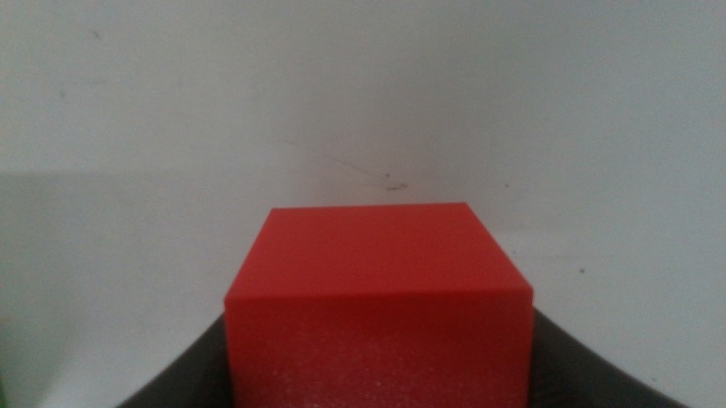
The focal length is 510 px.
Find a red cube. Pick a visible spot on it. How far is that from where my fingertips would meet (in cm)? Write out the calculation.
Where the fingertips would meet: at (379, 337), depth ~ 11.9 cm
Red cube: at (379, 312), depth ~ 8.6 cm
Ahead = object depth - fingertip depth = 8.6 - 11.9 = -3.3 cm
Right of the fingertips ~ -0.1 cm
Down from the fingertips ~ -1.3 cm
Total distance = sqrt(ahead**2 + right**2 + down**2) = sqrt((-3.3)**2 + (-0.1)**2 + (-1.3)**2) = 3.5 cm
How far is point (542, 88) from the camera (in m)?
0.154
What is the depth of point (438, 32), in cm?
14.5
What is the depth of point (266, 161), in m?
0.151
